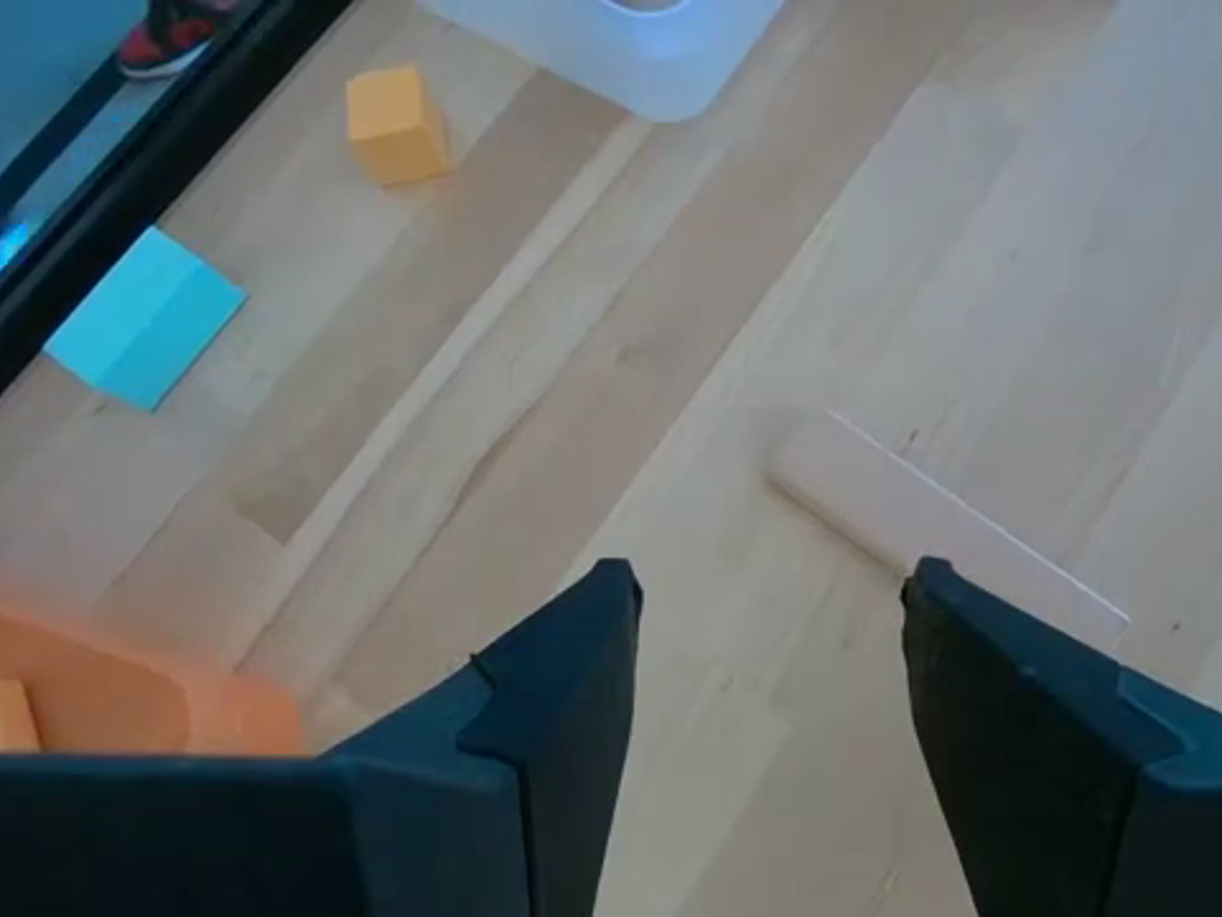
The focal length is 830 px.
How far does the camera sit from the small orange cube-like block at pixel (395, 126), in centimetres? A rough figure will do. Roughly 31 centimetres.
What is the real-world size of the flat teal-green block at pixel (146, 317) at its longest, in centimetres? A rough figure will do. Roughly 6 centimetres.
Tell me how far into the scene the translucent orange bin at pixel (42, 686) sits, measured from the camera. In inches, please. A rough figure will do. Roughly 12 inches.
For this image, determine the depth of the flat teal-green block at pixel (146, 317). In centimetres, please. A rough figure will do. Roughly 30 centimetres.
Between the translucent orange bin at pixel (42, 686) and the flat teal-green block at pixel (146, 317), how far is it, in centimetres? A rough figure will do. Roughly 14 centimetres.
